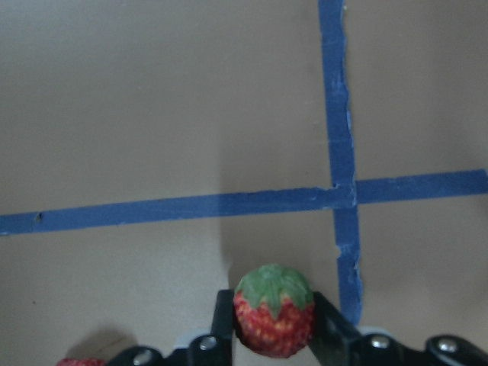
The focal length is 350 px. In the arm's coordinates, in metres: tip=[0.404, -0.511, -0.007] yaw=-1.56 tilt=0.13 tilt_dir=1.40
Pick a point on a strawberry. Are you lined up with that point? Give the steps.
Strawberry: pixel (273, 297)
Going straight down, the gripper lands at: (272, 311)
Error right in the image ≈ 0.003 m
Error up in the image ≈ 0.018 m
Image right, in the arm's axes = (cos(yaw), sin(yaw)) = (cos(-1.56), sin(-1.56)) = (0.011, -1.000)
Image up, in the arm's axes = (-sin(yaw), cos(yaw)) = (1.000, 0.011)
Move = error right * image right + error up * image up = 0.003 * (0.011, -1.000) + 0.018 * (1.000, 0.011) = (0.018, -0.003) m
Target = tip + move = (0.404, -0.511) + (0.018, -0.003) = (0.422, -0.514) m
Length of the move = sqrt(0.018^2 + (-0.003)^2) = 0.018 m
Lined up (within 0.02 m)? 0.018 < 0.02, so yes
